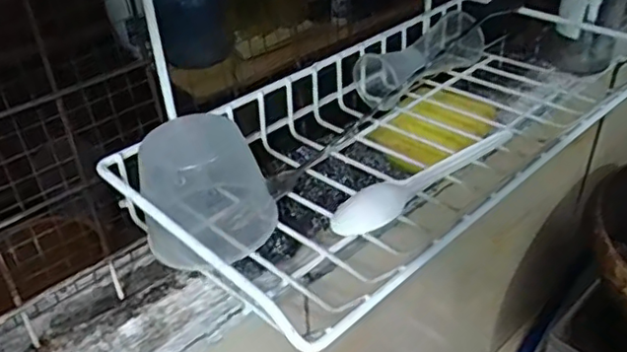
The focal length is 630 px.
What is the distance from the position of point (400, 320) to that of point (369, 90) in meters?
0.41

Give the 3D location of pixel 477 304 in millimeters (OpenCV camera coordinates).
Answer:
(195, 152, 746)

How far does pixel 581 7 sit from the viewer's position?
2.034ft

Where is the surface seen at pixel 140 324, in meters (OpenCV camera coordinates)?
(-0.106, 0.091, 0.391)

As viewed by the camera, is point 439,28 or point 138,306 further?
point 439,28

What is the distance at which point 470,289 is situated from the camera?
0.74 metres

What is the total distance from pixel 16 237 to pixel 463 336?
579 millimetres

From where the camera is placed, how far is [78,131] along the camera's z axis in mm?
350

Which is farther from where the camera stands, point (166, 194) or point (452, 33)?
point (452, 33)

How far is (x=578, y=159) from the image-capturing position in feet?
2.32

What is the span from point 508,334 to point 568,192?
18.8 cm

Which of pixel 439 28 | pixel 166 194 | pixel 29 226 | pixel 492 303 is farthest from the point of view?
pixel 492 303

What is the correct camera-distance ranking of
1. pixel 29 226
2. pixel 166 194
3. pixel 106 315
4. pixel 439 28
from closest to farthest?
pixel 166 194 < pixel 29 226 < pixel 106 315 < pixel 439 28

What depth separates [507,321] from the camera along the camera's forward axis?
29.90 inches

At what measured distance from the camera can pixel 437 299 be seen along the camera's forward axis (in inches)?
30.06

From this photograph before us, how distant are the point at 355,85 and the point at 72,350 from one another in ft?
0.88

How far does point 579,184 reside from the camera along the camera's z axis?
2.394 ft

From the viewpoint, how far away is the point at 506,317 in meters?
0.76

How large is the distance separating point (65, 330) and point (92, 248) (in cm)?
5.4

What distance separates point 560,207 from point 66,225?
58.8 cm

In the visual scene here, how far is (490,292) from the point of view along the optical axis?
728 mm

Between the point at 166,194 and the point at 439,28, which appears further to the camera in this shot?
the point at 439,28

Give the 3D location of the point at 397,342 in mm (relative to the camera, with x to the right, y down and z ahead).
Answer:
(107, 211, 798)
